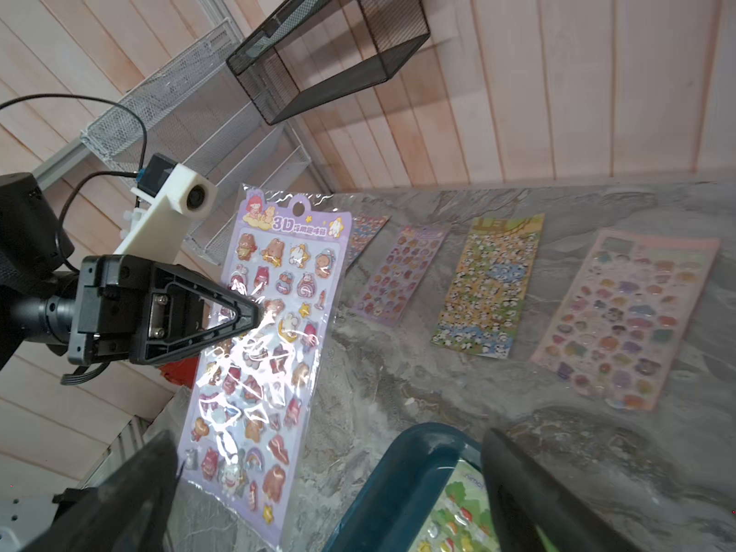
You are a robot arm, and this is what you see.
Would you say the surface at x=396, y=190 sits under 100 cm away from the camera? True or false? true
Depth-wise, the surface at x=380, y=355 or the surface at x=237, y=300: which comes first? Answer in a sentence. Weighing the surface at x=380, y=355 against the surface at x=237, y=300 for camera distance, the nearer is the surface at x=237, y=300.
Range to the surface at x=631, y=523 (centimetres)? Answer in a sentence. The surface at x=631, y=523 is at a depth of 26.3 cm.
Identify whichever of the surface at x=120, y=312 and the surface at x=344, y=532 lies farther from the camera. Answer in a sentence. Of the surface at x=120, y=312 and the surface at x=344, y=532, the one with the larger depth is the surface at x=344, y=532.
